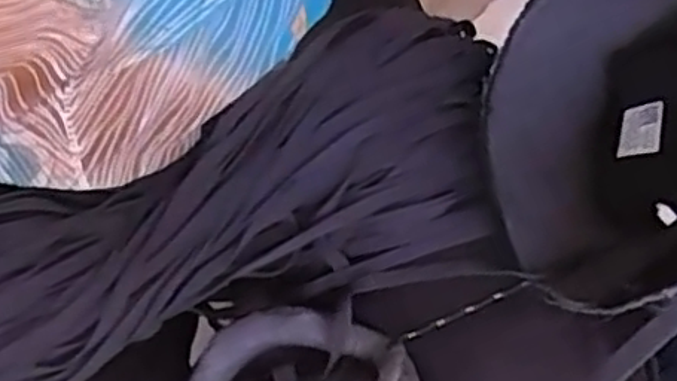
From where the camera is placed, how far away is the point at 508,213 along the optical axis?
1.443ft

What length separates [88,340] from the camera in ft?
1.286

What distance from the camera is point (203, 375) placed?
0.410m

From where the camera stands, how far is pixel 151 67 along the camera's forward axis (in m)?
0.397

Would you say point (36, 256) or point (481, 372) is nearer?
point (36, 256)

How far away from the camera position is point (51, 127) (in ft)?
1.308

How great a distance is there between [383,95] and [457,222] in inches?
2.81

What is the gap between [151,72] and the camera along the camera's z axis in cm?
39.8

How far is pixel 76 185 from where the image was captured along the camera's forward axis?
41.2cm

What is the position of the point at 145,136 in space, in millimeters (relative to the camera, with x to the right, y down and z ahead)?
(-95, -27, 416)

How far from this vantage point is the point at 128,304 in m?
0.397

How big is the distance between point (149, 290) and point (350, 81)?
14.2cm

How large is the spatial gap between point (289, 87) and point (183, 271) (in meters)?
0.107

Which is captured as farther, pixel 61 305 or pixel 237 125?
pixel 237 125

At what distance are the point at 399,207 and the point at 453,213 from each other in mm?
26

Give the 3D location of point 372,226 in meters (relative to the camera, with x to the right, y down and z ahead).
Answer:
(0.017, 0.018, 0.432)

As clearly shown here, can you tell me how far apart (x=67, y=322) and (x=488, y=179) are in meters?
0.218

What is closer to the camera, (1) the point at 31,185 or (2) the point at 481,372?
(1) the point at 31,185

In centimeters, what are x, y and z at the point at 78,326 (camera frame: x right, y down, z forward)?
(-12.2, 6.4, 39.1)

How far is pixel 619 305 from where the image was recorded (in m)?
0.378

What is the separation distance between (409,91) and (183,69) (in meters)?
0.112
